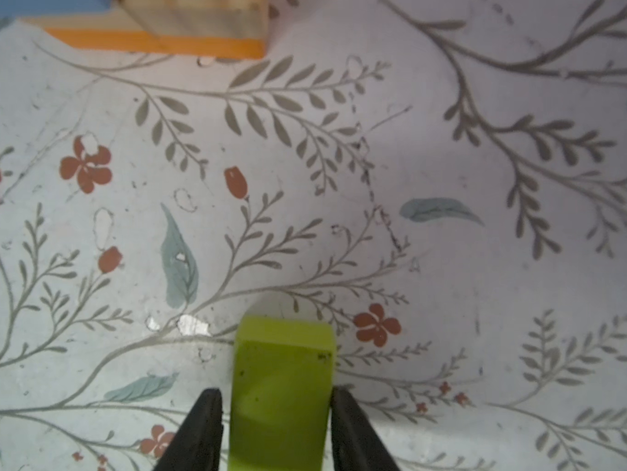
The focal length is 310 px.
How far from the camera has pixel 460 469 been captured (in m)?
0.116

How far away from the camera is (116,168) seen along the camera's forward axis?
0.090m

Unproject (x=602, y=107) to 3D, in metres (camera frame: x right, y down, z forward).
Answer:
(0.080, -0.034, 0.097)

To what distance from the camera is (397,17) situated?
89 millimetres

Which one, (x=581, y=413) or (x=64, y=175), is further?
(x=581, y=413)

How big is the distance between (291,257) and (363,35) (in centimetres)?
6.4

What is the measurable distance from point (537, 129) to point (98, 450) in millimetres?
178

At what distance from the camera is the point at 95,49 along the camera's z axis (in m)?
0.084

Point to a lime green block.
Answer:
(280, 394)

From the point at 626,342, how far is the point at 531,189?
5.7cm

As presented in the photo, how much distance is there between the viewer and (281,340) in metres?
0.088

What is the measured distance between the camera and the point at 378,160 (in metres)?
0.095

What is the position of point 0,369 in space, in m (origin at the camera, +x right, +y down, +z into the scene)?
(-0.115, 0.046, 0.099)

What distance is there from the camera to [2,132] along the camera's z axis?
0.086m

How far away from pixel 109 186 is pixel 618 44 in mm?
151

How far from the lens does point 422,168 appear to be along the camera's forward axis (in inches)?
3.80

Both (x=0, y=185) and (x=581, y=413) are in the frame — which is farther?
(x=581, y=413)
